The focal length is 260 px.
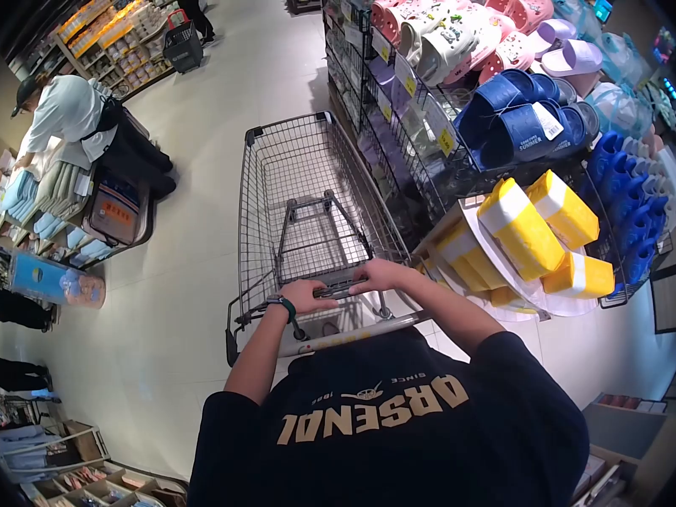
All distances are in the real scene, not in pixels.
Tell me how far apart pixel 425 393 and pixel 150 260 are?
194.4 centimetres

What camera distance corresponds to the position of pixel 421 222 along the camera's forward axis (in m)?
1.094

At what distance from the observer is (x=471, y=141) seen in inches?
20.29

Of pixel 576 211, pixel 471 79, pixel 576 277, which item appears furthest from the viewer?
pixel 471 79

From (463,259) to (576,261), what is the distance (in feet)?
1.113

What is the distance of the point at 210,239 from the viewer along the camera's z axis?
5.442 ft

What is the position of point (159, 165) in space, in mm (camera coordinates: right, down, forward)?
(-1413, -704, 1621)

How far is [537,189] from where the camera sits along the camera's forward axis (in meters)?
0.483

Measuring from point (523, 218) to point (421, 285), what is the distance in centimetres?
26.4

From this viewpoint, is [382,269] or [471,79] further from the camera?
[471,79]

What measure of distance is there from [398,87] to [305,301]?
77.1 centimetres

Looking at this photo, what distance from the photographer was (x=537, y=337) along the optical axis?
1307 mm

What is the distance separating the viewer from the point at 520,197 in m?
0.436

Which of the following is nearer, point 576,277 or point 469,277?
point 576,277

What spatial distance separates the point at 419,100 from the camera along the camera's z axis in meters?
0.596

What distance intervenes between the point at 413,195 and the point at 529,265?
721 millimetres

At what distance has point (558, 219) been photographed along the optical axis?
45.3 centimetres

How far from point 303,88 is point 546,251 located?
2140 mm

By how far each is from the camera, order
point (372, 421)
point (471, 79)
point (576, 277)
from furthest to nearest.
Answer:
point (471, 79) → point (576, 277) → point (372, 421)

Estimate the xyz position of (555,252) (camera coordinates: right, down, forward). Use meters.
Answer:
(0.454, -0.003, 0.402)

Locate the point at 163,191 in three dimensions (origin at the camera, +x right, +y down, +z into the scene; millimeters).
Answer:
(-1330, -472, 1614)

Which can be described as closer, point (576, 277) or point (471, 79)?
point (576, 277)

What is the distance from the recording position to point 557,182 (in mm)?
433
